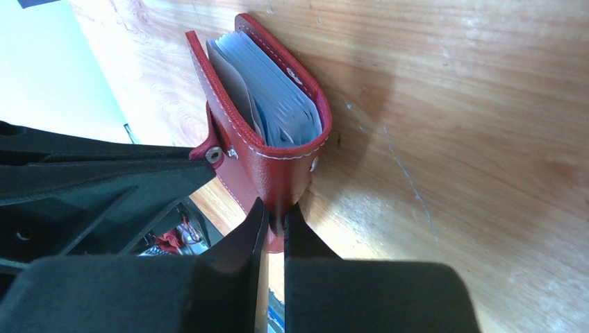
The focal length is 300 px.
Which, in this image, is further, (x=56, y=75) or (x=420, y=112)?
(x=56, y=75)

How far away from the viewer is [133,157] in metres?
0.14

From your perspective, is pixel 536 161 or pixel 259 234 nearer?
pixel 536 161

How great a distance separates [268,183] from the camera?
0.11m

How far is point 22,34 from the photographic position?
1.704 feet

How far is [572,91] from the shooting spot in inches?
2.30

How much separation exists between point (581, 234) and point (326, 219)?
0.342ft

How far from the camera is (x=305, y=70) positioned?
11.0cm

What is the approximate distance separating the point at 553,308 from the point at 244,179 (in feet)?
0.40

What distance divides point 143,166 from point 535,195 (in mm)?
140

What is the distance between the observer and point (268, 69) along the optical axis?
0.372 ft

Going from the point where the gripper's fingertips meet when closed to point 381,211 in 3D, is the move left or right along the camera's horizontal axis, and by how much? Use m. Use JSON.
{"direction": "right", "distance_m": 0.043}

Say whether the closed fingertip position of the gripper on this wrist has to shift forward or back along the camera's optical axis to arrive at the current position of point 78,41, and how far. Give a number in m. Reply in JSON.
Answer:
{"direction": "forward", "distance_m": 0.421}

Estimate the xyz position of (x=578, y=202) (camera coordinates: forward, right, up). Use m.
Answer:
(0.066, 0.065, -0.009)

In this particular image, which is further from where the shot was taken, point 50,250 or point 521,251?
point 50,250

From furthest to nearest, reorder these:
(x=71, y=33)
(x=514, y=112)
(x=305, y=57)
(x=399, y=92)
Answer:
(x=71, y=33), (x=305, y=57), (x=399, y=92), (x=514, y=112)

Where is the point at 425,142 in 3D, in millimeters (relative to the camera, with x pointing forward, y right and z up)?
(90, 41, 7)

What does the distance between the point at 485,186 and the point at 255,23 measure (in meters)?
0.10

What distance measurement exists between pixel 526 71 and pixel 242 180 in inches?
4.83

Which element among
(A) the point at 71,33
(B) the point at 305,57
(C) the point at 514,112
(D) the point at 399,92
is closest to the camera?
(C) the point at 514,112

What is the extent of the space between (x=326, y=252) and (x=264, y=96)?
58mm

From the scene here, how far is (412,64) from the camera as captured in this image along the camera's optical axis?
82 mm

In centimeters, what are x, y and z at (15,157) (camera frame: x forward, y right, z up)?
(11.6, -10.8, 0.3)

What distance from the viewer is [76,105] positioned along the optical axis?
619 mm

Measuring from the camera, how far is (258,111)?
0.11 metres

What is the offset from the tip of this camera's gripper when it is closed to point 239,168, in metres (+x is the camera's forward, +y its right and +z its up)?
(0.000, -0.020, 0.018)

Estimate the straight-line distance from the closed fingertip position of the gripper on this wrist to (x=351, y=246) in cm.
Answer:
4.3
